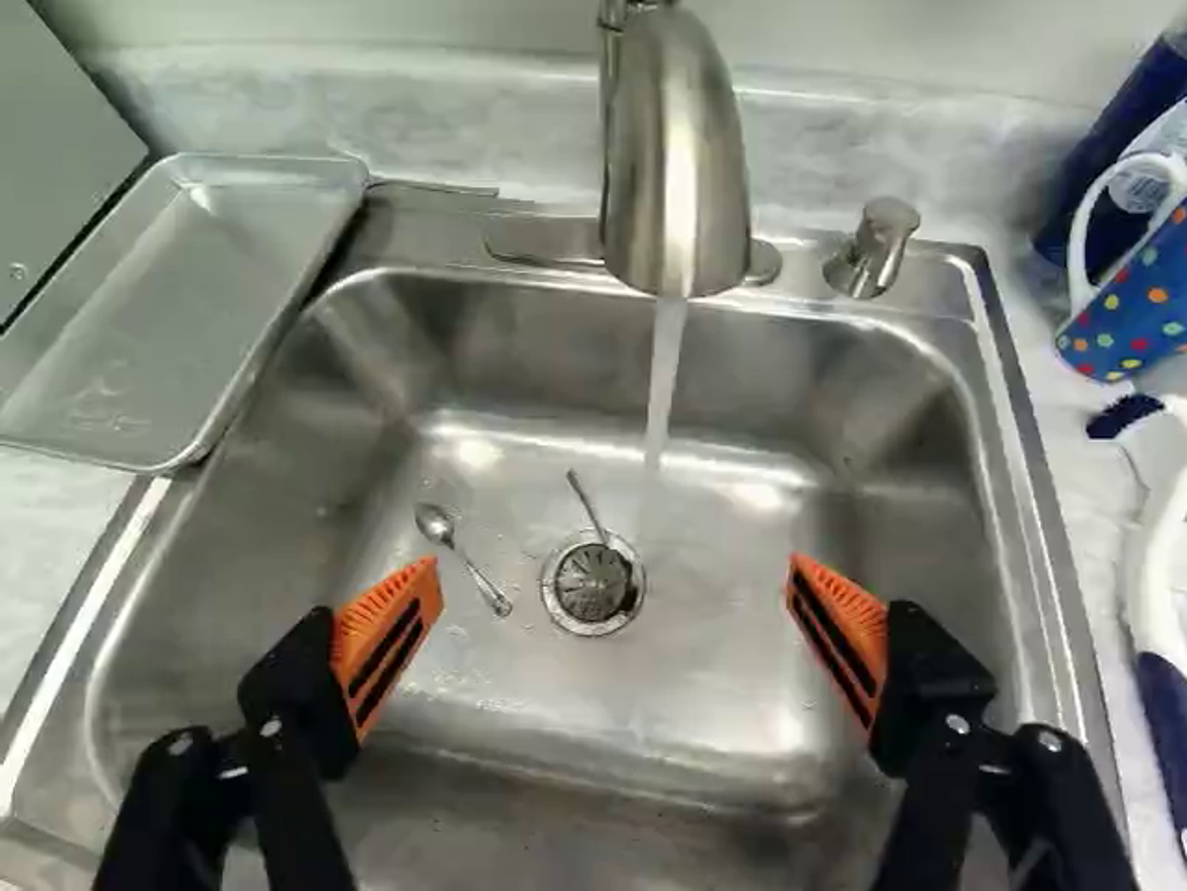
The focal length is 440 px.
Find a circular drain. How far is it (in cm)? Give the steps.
Location: (590, 583)
Edges: (593, 531), (593, 635)
Size in the image = 635 - 531 = 104 px
Physical size ≈ 11.0 cm
Depth = focal length × physical size / size in the image = 440 × 11.0 / 104 = 46.5 cm
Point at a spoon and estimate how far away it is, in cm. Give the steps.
Location: (434, 524)
Edges: (417, 504), (513, 608)
Size in the image = √((513 - 417)² + (608 - 504)²) = 142 px
Physical size ≈ 15.8 cm
Depth = focal length × physical size / size in the image = 440 × 15.8 / 142 = 49.0 cm
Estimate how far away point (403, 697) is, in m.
0.429
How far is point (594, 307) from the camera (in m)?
0.378
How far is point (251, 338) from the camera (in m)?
0.348
